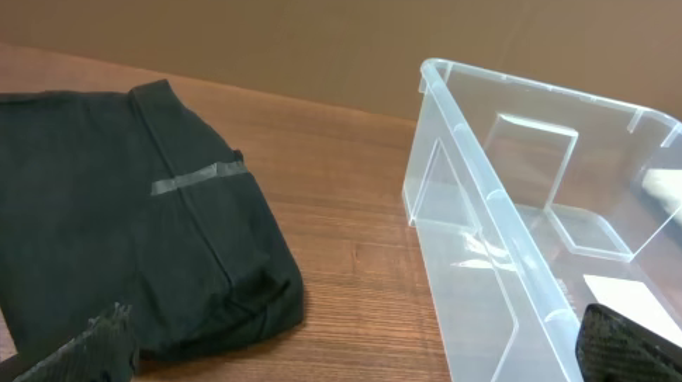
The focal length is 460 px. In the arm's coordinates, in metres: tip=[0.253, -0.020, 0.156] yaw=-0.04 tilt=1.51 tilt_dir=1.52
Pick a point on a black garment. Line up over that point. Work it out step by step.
Black garment: pixel (108, 233)
Spot straight below the gripper: below the picture
Error right in the picture ≈ -0.126 m
Error up in the picture ≈ 0.154 m
Picture right, in the arm's axes = (cos(yaw), sin(yaw)) = (cos(-0.04), sin(-0.04)) = (0.999, -0.040)
Picture up, in the arm's axes = (-sin(yaw), cos(yaw)) = (0.040, 0.999)
Move = error right × picture right + error up × picture up = -0.126 × (0.999, -0.040) + 0.154 × (0.040, 0.999) = (-0.120, 0.159) m
Goal = tip + move = (0.253, -0.020) + (-0.120, 0.159) = (0.133, 0.139) m
Length of the move = √((-0.120)² + 0.159²) = 0.199 m
Lined up already (within 0.02 m)? 0.199 ≥ 0.02, so no
